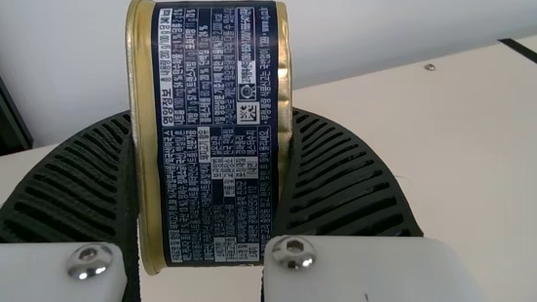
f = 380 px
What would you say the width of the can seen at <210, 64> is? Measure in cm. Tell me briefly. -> The estimated width of the can seen at <210, 64> is 4.7 centimeters.
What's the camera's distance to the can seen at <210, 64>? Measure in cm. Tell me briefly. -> In this image, the depth of the can seen at <210, 64> is roughly 10.9 centimeters.
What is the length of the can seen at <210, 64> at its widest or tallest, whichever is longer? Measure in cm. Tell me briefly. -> At full length, the can seen at <210, 64> measures close to 8.1 centimeters.
